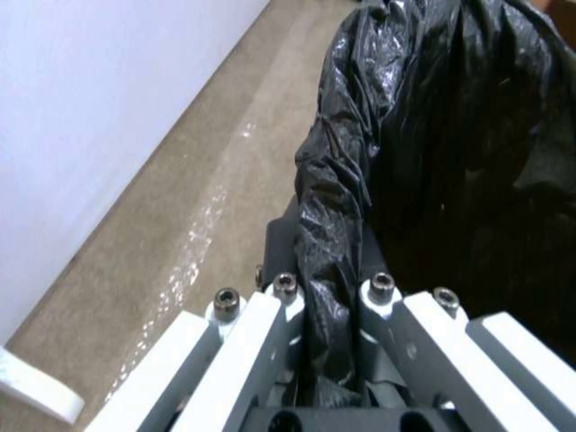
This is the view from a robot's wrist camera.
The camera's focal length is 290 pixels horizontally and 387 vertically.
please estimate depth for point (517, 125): roughly 16.7 centimetres
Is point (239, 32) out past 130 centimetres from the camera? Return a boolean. false
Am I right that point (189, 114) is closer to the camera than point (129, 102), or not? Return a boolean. false
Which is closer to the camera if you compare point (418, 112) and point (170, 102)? point (418, 112)
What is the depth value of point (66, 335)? roughly 47.4 centimetres
